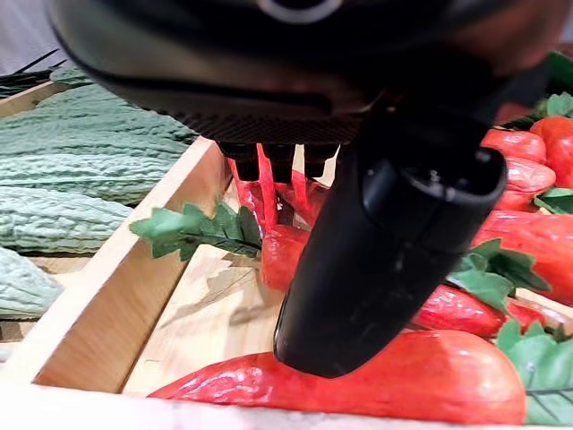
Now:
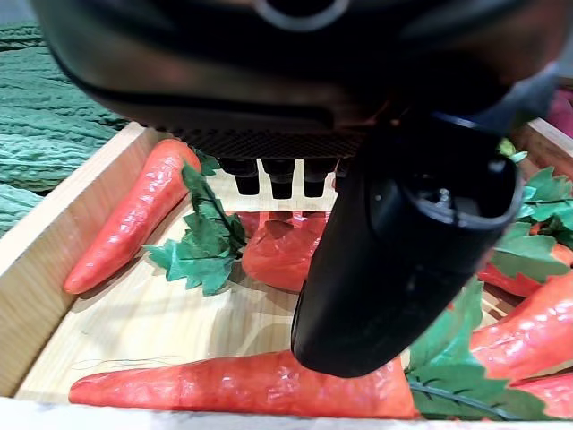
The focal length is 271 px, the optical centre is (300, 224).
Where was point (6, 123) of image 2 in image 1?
[91, 145]
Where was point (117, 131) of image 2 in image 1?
[188, 145]
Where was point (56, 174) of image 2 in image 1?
[139, 187]
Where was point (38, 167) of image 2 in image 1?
[123, 181]
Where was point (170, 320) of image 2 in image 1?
[259, 320]
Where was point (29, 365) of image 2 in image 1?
[132, 367]
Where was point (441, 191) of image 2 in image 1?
on the gripper
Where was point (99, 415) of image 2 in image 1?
[223, 415]
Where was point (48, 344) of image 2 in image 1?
[147, 345]
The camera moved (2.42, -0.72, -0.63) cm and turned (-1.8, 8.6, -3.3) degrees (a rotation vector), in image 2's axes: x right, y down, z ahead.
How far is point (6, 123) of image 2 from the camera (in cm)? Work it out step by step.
In image 1: (91, 145)
Lens distortion: too large to triangulate
Depth by eye: about 21.8 cm
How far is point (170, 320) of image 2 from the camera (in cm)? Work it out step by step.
In image 1: (259, 320)
Lens distortion: small
Corrected for the turn = (259, 320) rotated by (1.8, -8.6, 3.3) degrees = (211, 310)
Parallax in x = 211 - 170 = 41 px
Pixels from centre = 211 - 300 = -89 px
Depth = (focal length * move right - pixels from centre * move ahead) / parallax = (271 * 2.42 - (-89) * (-0.63)) / 41 = (655.82 - 56.07) / 41 = 599.75 / 41 = 14.6 cm
